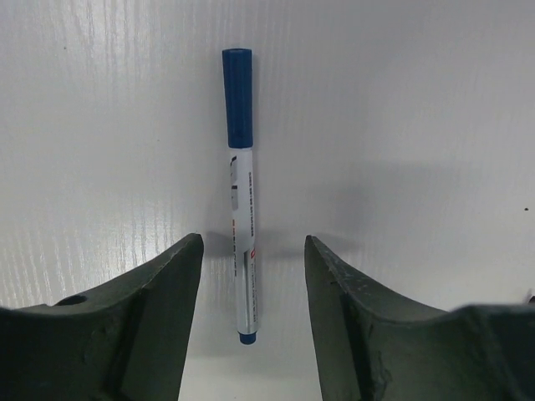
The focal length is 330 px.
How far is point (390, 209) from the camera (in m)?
0.16
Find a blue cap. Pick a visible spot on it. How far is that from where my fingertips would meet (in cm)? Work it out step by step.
Where the fingertips would meet: pixel (269, 244), depth: about 14.9 cm
Blue cap: pixel (236, 58), depth: about 13.2 cm
Forward = object depth - fingertip depth = 13.2 - 14.9 = -1.7 cm
Right of the fingertips: about -1.3 cm
Down from the fingertips: about -7.7 cm
Distance = sqrt(forward^2 + right^2 + down^2) = sqrt((-1.7)^2 + (-1.3)^2 + (-7.7)^2) = 8.0 cm
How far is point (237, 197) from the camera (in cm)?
15.1
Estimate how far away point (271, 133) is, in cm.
15.1
